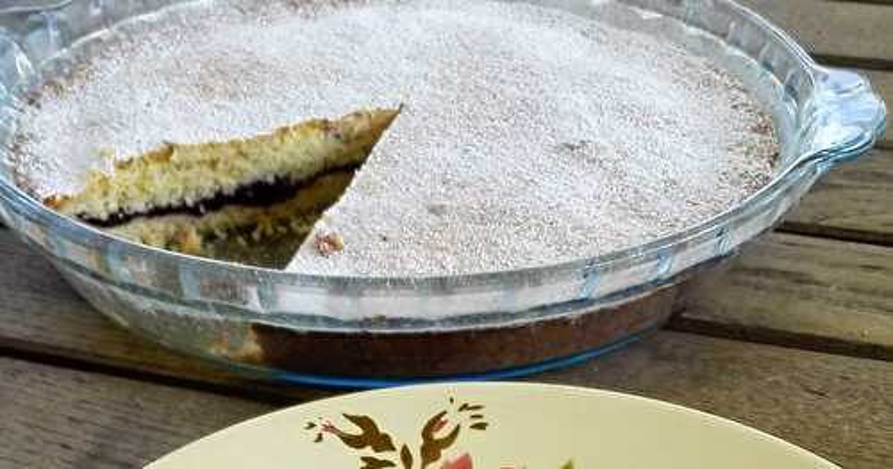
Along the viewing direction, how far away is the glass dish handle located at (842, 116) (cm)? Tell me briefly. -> The depth of the glass dish handle located at (842, 116) is 58.6 cm.
